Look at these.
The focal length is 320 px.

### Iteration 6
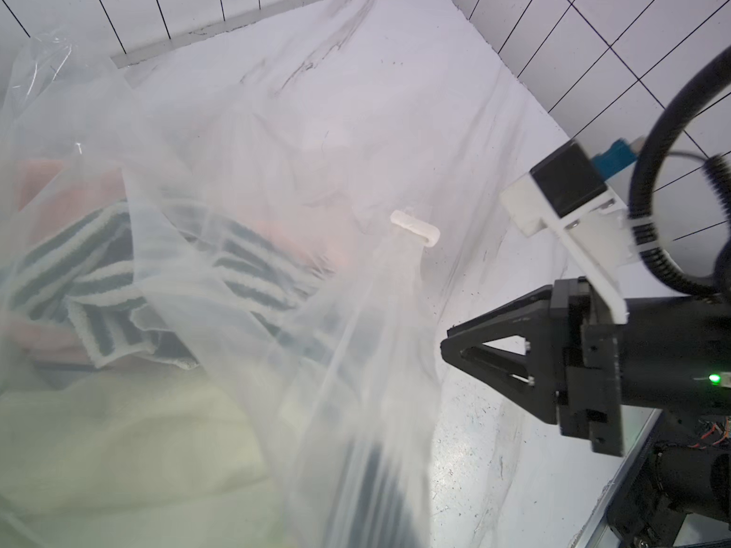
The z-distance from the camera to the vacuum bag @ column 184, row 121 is 13.8in.
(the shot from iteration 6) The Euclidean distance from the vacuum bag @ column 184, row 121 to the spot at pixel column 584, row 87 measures 22.5in.

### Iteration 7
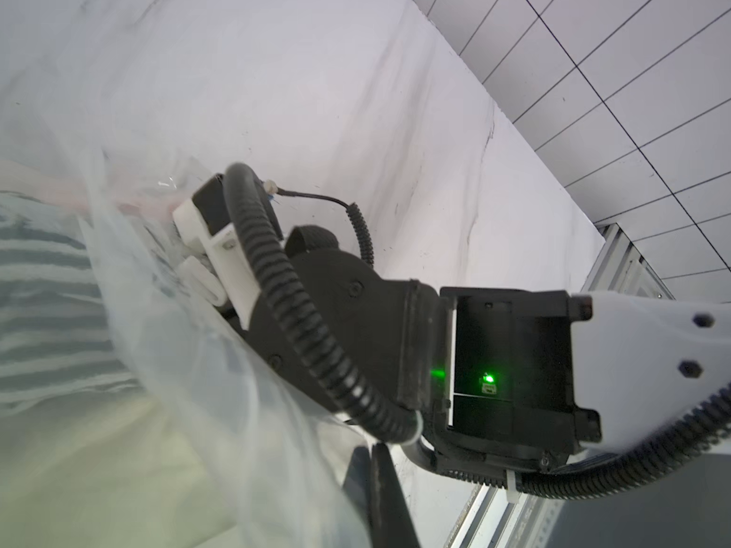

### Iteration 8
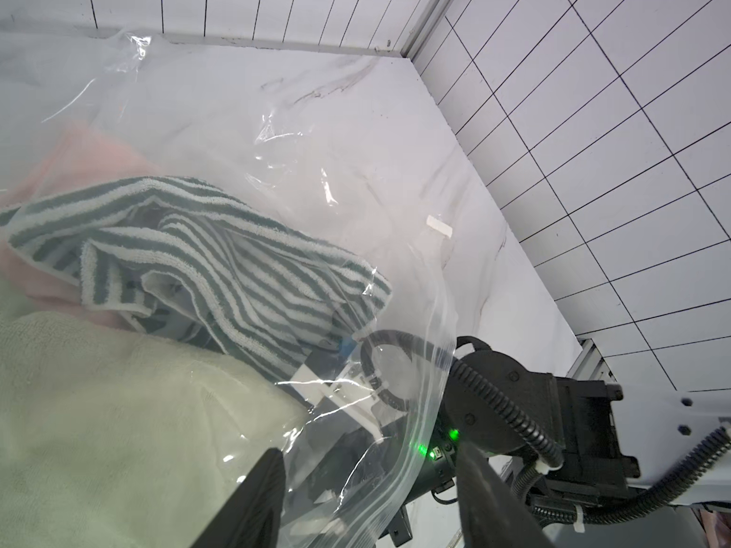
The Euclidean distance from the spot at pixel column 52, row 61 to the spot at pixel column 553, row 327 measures 32.6in.
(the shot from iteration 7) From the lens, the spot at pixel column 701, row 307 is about 4.6in away.
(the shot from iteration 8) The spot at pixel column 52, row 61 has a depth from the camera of 12.9in.
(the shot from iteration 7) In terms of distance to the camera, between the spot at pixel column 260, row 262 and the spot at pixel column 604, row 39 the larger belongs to the spot at pixel column 604, row 39.
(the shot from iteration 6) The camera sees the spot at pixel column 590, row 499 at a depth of 14.1in.
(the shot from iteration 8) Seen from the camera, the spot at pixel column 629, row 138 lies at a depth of 21.0in.
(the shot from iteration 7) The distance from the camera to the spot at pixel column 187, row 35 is 13.3in.
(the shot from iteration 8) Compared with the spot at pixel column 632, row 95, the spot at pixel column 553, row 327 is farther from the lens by 4.8in.
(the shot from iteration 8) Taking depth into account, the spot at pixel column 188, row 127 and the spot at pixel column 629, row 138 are 26.1in apart.
